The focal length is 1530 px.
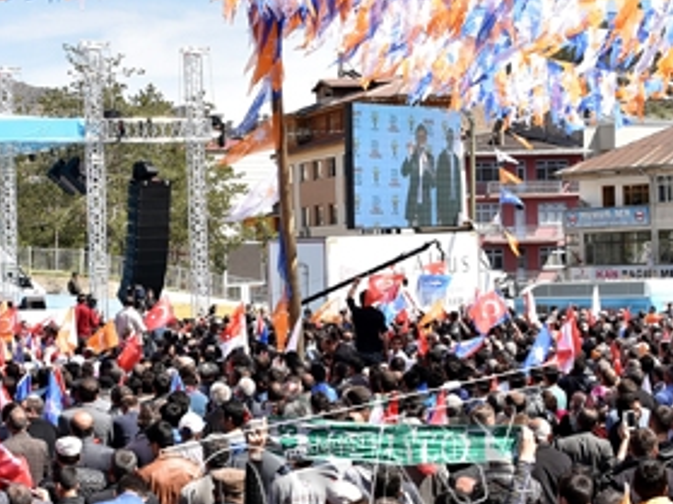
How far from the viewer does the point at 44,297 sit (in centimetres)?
3450

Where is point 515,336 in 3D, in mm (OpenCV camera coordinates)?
(2246, 1062, 19131)

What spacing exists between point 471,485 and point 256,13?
8585 millimetres

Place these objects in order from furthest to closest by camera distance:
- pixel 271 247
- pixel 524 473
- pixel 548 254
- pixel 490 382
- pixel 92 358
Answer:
pixel 548 254
pixel 271 247
pixel 92 358
pixel 490 382
pixel 524 473

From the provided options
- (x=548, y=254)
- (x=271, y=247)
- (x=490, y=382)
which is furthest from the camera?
(x=548, y=254)

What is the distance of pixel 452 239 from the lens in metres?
32.7

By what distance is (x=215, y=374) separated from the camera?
13870 millimetres

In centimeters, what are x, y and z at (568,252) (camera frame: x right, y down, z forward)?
(925, 0, 6068)

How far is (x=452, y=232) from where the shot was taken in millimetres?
34986

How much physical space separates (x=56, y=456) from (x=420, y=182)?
31.1 metres

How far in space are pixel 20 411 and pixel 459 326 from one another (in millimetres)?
12253

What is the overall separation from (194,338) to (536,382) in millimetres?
7507

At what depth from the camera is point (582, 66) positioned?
1712cm

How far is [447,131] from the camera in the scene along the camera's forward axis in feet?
131

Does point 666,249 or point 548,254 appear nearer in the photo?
point 666,249

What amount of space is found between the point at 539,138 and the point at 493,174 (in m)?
2.85

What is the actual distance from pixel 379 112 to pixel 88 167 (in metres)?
10.2

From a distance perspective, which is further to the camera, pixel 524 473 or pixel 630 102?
pixel 630 102

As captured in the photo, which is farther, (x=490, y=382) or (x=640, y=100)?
(x=640, y=100)

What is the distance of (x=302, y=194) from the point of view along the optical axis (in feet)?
195

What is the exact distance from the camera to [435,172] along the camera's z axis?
39693 mm

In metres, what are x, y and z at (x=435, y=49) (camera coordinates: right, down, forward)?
(1.16, -2.38, 17.93)

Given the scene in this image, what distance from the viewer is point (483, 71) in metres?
18.9
